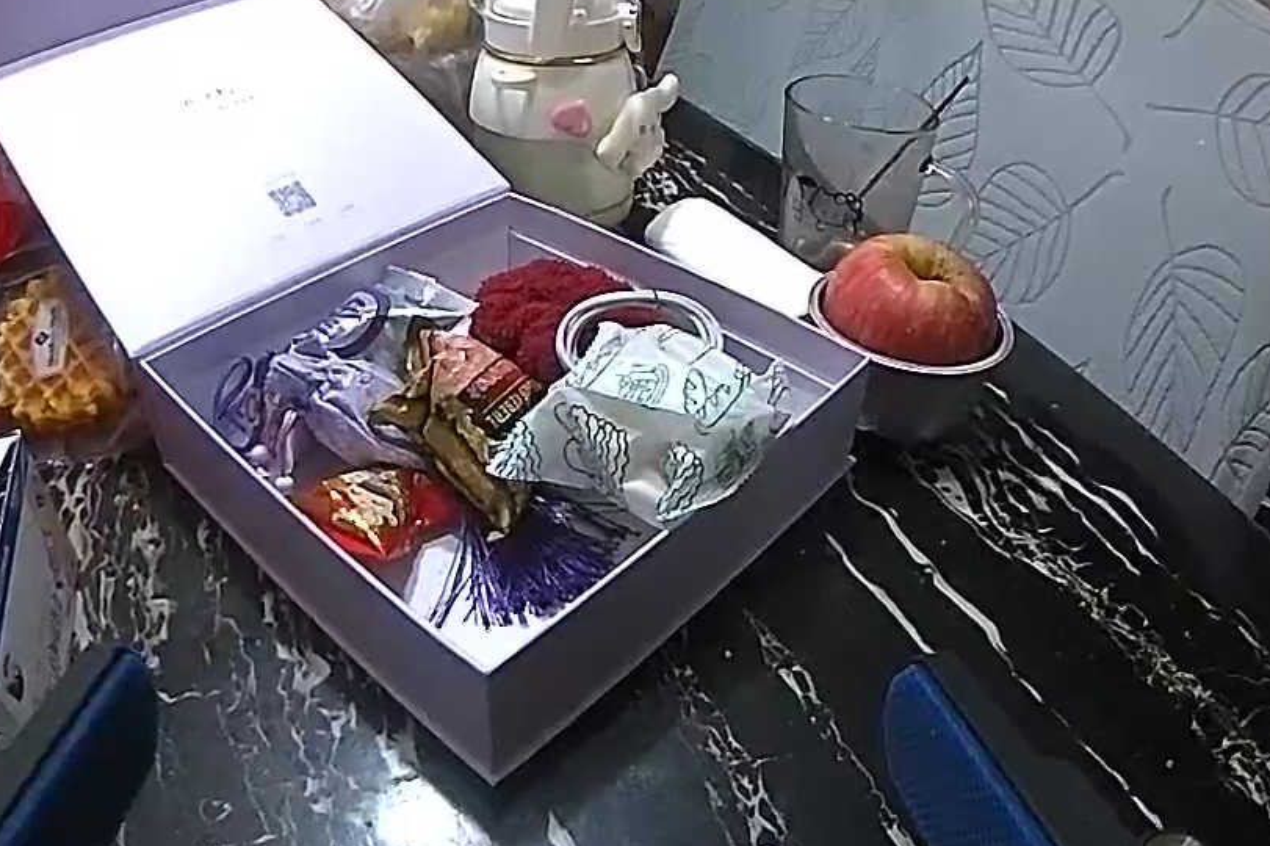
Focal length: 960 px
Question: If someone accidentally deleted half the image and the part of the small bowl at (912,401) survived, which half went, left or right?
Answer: left

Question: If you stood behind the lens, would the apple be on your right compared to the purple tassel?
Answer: yes

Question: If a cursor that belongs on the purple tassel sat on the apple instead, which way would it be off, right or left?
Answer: right

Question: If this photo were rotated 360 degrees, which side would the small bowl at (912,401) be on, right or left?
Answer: right

